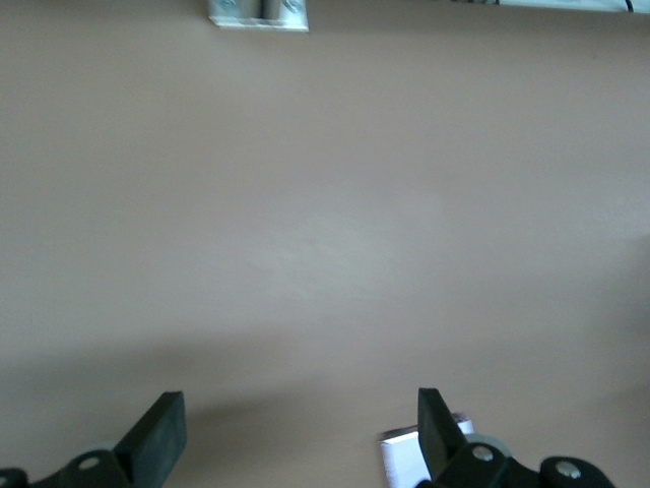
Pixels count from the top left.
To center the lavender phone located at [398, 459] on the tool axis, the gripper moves 3 inches to the right and 5 inches down.
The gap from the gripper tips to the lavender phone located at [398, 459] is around 8 inches.
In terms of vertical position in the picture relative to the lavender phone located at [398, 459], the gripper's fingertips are further up.
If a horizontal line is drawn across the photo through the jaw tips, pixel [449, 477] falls below it.
